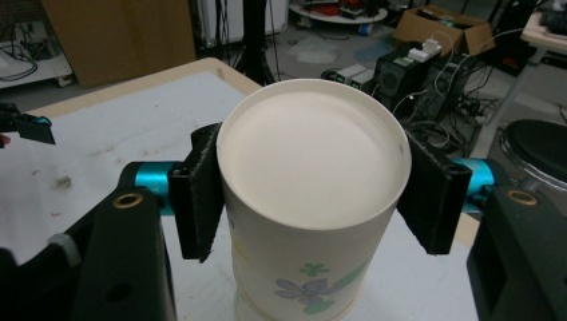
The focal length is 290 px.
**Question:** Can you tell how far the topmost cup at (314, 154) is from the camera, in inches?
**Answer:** 3.5 inches.

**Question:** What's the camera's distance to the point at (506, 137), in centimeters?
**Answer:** 91.3 centimeters.

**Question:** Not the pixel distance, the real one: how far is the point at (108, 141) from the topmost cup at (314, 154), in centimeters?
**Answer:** 47.8 centimeters.

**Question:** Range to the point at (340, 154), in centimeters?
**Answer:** 8.9 centimeters.

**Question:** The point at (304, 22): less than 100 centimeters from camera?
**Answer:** No.

